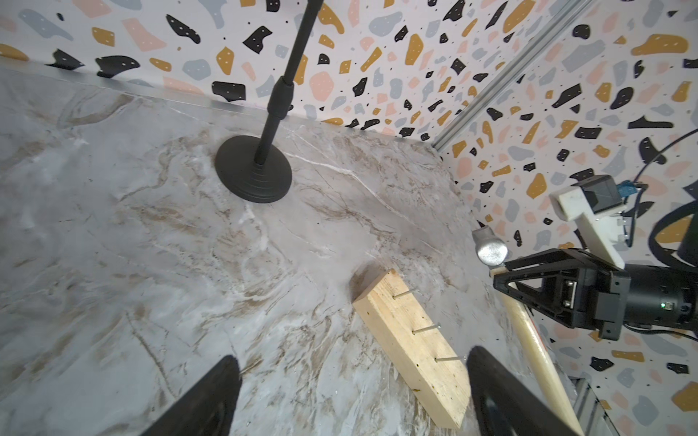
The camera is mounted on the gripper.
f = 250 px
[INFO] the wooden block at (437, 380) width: 8.3 cm.
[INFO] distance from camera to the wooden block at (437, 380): 33.2 cm.
